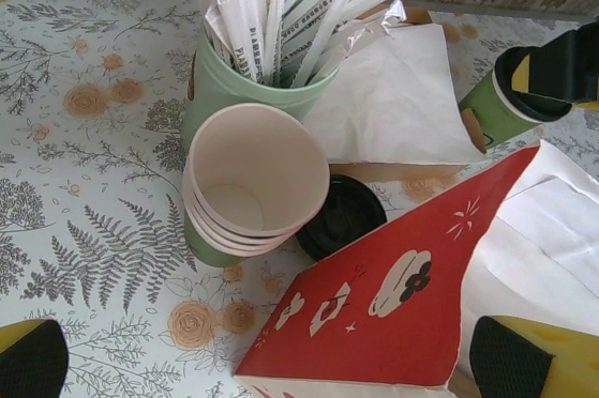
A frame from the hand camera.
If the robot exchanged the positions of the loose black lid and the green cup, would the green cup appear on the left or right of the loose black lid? Left.
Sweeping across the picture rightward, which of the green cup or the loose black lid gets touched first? The loose black lid.
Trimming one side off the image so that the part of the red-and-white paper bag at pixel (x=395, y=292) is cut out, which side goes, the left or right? Right.
